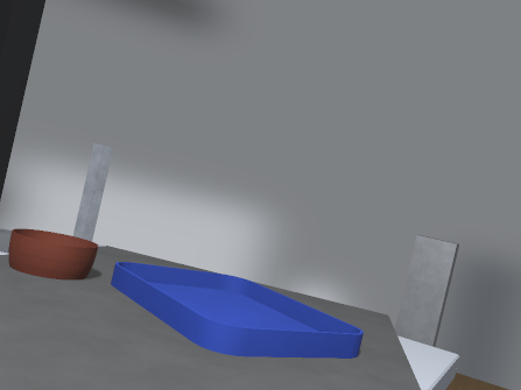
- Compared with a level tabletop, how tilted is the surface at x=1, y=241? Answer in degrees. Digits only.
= 90
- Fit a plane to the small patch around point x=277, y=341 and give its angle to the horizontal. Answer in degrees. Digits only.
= 90
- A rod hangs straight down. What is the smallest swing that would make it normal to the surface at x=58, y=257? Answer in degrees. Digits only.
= 86
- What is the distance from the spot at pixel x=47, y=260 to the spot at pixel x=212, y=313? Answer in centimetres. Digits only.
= 16.7
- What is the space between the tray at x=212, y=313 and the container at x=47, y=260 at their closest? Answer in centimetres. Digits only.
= 2.2
